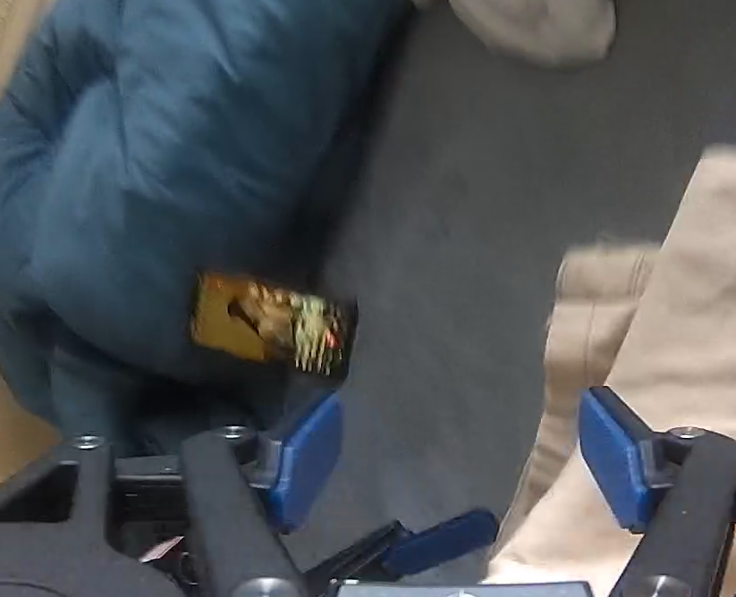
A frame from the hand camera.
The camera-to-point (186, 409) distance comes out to 74.0 cm.
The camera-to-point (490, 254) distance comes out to 41.2 cm.
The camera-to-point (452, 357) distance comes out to 42.7 cm.
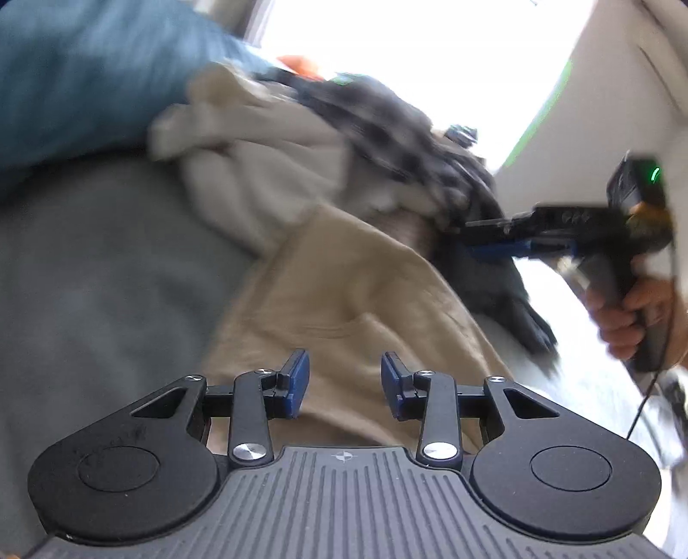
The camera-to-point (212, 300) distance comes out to 22.9 cm.
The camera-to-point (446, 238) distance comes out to 47.9 cm.
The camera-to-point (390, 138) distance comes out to 36.5 cm.
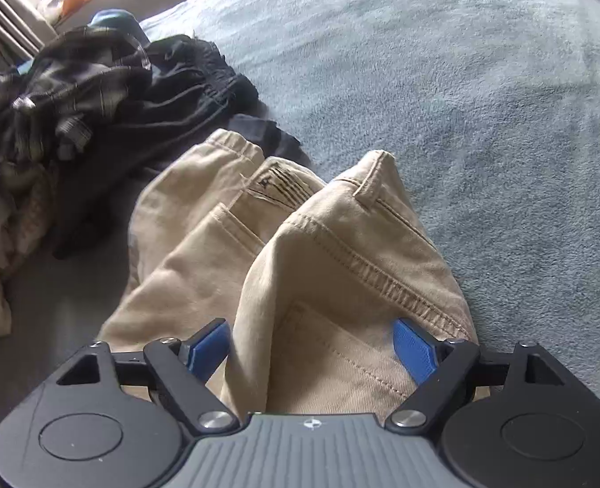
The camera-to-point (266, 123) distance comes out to 28.1 cm.
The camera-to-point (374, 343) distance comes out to 13.0 cm.
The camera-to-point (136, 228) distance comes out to 23.6 cm.
